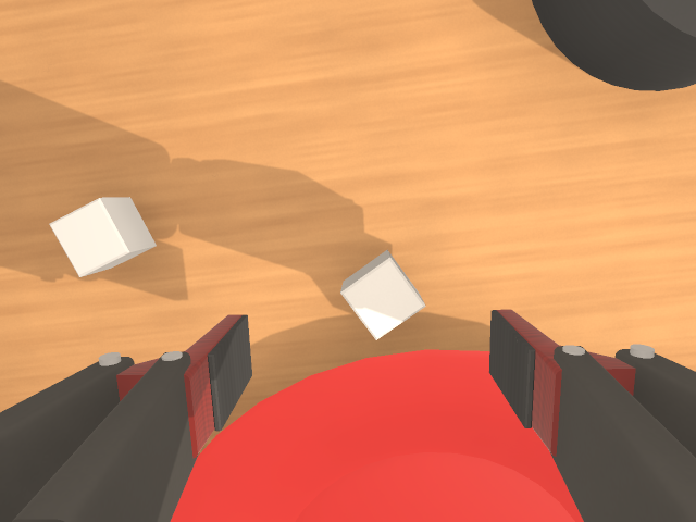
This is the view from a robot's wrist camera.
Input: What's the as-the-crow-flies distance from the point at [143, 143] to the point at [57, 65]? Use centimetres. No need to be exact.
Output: 5 cm
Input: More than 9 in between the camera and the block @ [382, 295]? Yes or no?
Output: No
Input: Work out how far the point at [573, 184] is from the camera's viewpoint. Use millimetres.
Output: 175 mm
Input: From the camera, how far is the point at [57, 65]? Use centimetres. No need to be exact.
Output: 18 cm
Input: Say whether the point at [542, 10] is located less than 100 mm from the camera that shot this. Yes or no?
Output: No
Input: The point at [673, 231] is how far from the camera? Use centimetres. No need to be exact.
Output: 18 cm
